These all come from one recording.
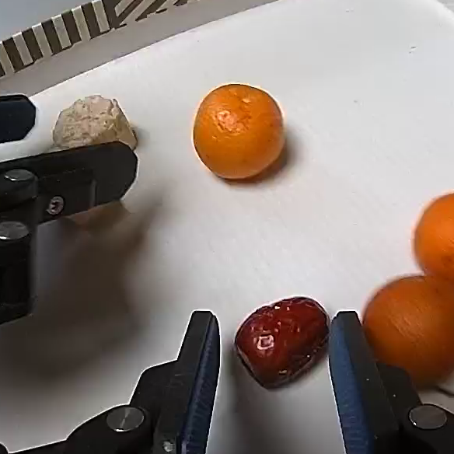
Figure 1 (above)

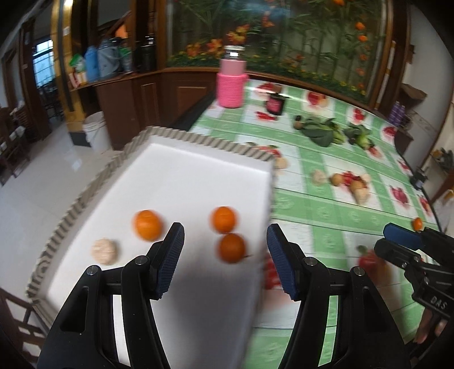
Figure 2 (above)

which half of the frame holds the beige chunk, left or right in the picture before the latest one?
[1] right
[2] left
2
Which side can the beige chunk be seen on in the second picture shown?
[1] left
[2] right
1
